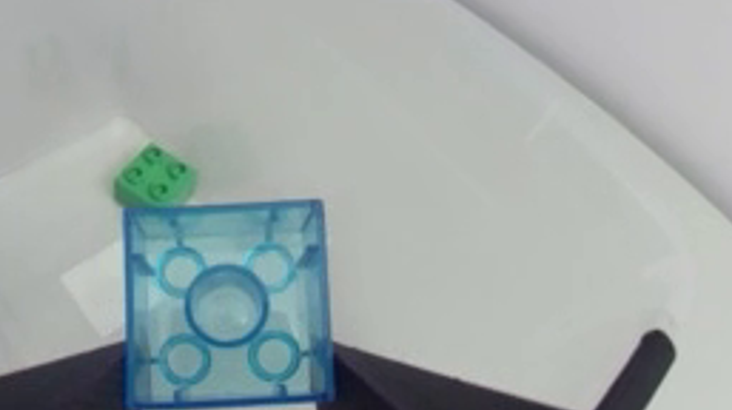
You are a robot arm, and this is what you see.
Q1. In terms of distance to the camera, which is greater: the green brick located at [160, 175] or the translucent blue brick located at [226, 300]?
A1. I'd go with the green brick.

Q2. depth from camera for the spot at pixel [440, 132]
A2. 0.21 metres from the camera.

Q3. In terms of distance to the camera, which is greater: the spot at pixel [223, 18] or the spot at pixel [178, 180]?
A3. The spot at pixel [178, 180] is farther.

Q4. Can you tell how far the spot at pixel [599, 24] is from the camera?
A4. The depth is 0.47 metres.

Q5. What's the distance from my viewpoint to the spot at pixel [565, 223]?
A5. About 0.19 metres from the camera.

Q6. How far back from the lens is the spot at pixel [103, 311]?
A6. Approximately 0.29 metres.

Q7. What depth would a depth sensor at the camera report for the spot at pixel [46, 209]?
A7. Roughly 0.31 metres from the viewpoint.

